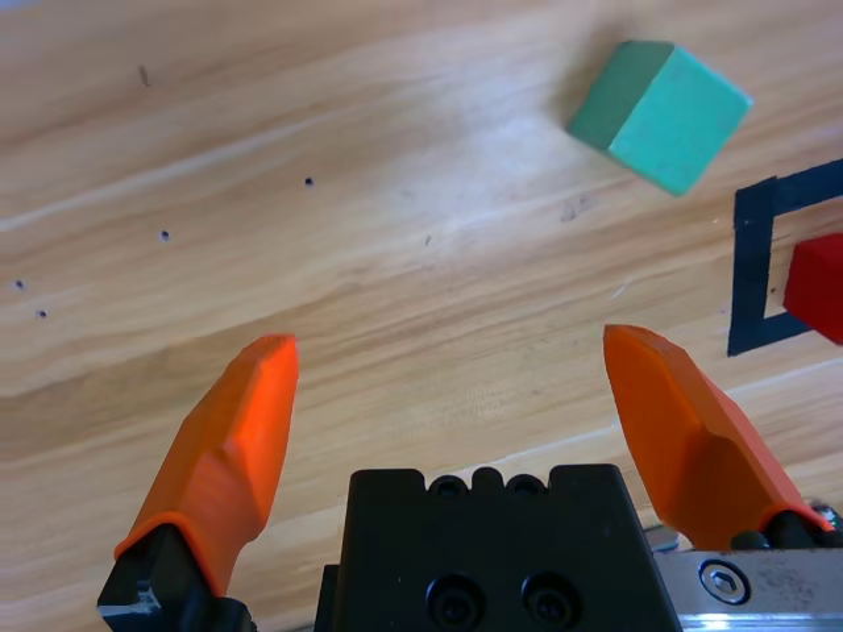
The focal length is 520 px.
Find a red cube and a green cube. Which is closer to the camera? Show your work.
Red cube: at (819, 289), depth ≈ 25.5 cm
Green cube: at (659, 111), depth ≈ 18.1 cm
Comparison: 18.1 < 25.5
Closer to the camera: green cube
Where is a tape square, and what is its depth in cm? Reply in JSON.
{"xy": [754, 270], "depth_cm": 27.0}
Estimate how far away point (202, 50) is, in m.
0.19
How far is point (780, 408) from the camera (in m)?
0.33
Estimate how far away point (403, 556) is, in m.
0.06
